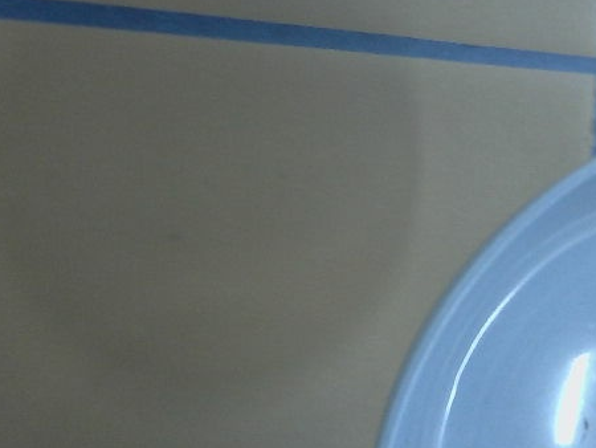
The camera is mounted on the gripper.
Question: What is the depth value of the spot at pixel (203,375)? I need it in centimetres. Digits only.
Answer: 29.8

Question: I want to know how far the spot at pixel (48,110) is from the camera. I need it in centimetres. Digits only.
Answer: 25.5

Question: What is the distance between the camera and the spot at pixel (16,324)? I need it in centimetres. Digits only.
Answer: 26.1

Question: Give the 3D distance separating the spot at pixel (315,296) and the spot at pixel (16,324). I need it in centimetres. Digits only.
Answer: 13.6

